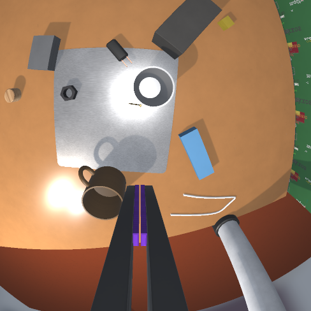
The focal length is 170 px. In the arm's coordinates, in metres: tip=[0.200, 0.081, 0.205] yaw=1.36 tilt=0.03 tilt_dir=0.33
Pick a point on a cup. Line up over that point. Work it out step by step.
Cup: pixel (153, 86)
Where the gripper would land: (137, 115)
Gap right in the image ≈ 0.036 m
Gap up in the image ≈ 0.063 m
Image right, in the arm's axes = (cos(yaw), sin(yaw)) = (cos(1.36), sin(1.36)) = (0.209, 0.978)
Image up, in the arm's axes = (-sin(yaw), cos(yaw)) = (-0.978, 0.209)
Move = gap right * image right + gap up * image up = 0.036 * (0.209, 0.978) + 0.063 * (-0.978, 0.209) = (-0.054, 0.048) m
Goal = tip + move = (0.200, 0.081) + (-0.054, 0.048) = (0.146, 0.129) m
Distance to move = sqrt((-0.054)^2 + 0.048^2) = 0.072 m
Already lined up (within 0.02 m)? 0.072 >= 0.02, so no
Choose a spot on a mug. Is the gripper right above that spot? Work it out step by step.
Mug: pixel (103, 197)
Where the gripper would land: (137, 115)
Gap right in the image ≈ -0.090 m
Gap up in the image ≈ -0.206 m
Image right, in the arm's axes = (cos(yaw), sin(yaw)) = (cos(1.36), sin(1.36)) = (0.209, 0.978)
Image up, in the arm's axes = (-sin(yaw), cos(yaw)) = (-0.978, 0.209)
Move = gap right * image right + gap up * image up = -0.090 * (0.209, 0.978) + (-0.206) * (-0.978, 0.209) = (0.183, -0.131) m
Goal = tip + move = (0.200, 0.081) + (0.183, -0.131) = (0.383, -0.050) m
Distance to move = sqrt(0.183^2 + (-0.131)^2) = 0.225 m
Lined up (within 0.02 m)? 0.225 >= 0.02, so no
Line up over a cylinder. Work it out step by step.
Cylinder: pixel (13, 95)
Where the gripper would land: (137, 115)
Gap right in the image ≈ -0.290 m
Gap up in the image ≈ 0.073 m
Image right, in the arm's axes = (cos(yaw), sin(yaw)) = (cos(1.36), sin(1.36)) = (0.209, 0.978)
Image up, in the arm's axes = (-sin(yaw), cos(yaw)) = (-0.978, 0.209)
Move = gap right * image right + gap up * image up = -0.290 * (0.209, 0.978) + 0.073 * (-0.978, 0.209) = (-0.132, -0.268) m
Goal = tip + move = (0.200, 0.081) + (-0.132, -0.268) = (0.068, -0.187) m
Distance to move = sqrt((-0.132)^2 + (-0.268)^2) = 0.299 m
Already lined up (within 0.02 m)? 0.299 >= 0.02, so no
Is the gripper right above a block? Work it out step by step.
Block: pixel (196, 152)
Where the gripper would land: (137, 115)
Gap right in the image ≈ 0.135 m
Gap up in the image ≈ -0.081 m
Image right, in the arm's axes = (cos(yaw), sin(yaw)) = (cos(1.36), sin(1.36)) = (0.209, 0.978)
Image up, in the arm's axes = (-sin(yaw), cos(yaw)) = (-0.978, 0.209)
Move = gap right * image right + gap up * image up = 0.135 * (0.209, 0.978) + (-0.081) * (-0.978, 0.209) = (0.107, 0.115) m
Goal = tip + move = (0.200, 0.081) + (0.107, 0.115) = (0.307, 0.196) m
Distance to move = sqrt(0.107^2 + 0.115^2) = 0.157 m
Lined up (within 0.02 m)? 0.157 >= 0.02, so no
